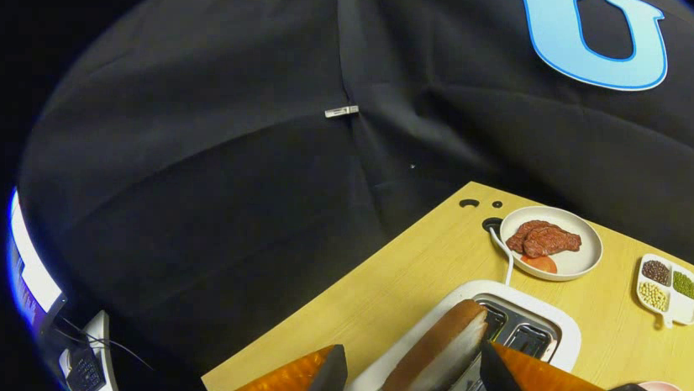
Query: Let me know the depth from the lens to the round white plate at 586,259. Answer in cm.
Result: 33.9 centimeters
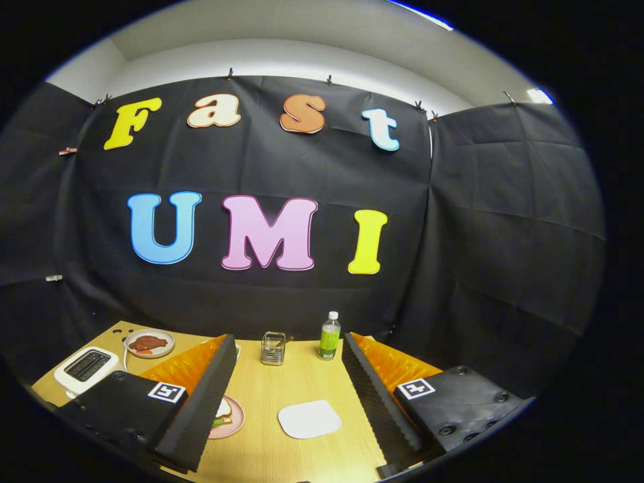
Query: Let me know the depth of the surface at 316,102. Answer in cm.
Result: 81.3 centimeters
